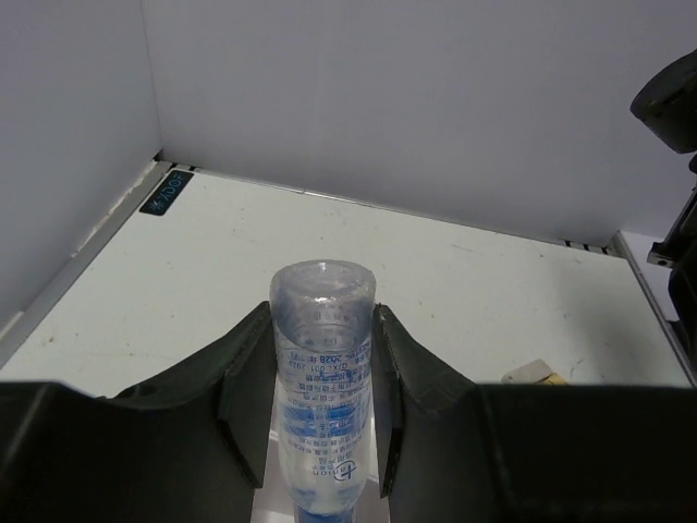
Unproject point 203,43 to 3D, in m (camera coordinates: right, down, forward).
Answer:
(-0.184, -0.298, 0.567)

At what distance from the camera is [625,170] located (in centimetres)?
61.2

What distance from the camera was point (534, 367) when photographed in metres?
0.451

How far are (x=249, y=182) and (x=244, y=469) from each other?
583mm

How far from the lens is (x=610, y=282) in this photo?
0.590 meters

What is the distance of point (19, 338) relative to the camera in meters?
0.407

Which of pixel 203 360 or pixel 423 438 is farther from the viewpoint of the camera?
pixel 203 360

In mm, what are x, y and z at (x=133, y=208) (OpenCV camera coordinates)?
(-275, -76, 565)

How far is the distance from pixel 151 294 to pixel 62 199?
5.94 inches

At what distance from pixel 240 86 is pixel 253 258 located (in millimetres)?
257

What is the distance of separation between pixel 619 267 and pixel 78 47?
2.443 ft

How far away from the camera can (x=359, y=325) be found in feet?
0.436

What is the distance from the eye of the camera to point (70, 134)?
0.466m

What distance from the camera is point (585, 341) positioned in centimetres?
50.4

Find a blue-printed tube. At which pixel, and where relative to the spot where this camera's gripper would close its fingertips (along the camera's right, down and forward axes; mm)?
(323,381), offset (0, 19, -17)

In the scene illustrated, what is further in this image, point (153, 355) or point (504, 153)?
point (504, 153)

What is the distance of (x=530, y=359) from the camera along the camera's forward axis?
0.474 metres
